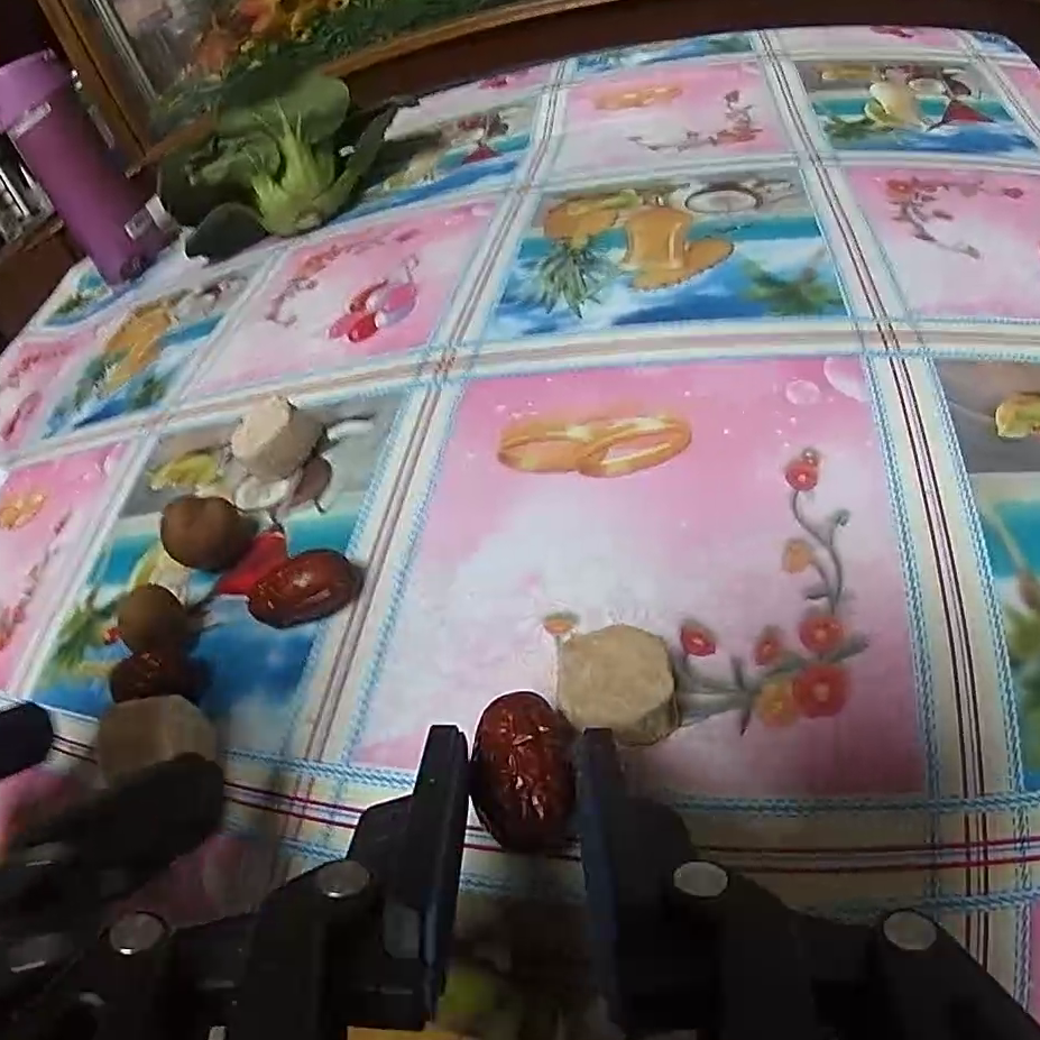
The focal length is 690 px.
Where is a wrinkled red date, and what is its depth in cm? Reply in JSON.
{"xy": [525, 793], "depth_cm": 11.4}
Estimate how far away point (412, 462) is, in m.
0.198
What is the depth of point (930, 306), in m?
0.179
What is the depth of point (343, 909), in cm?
7.1
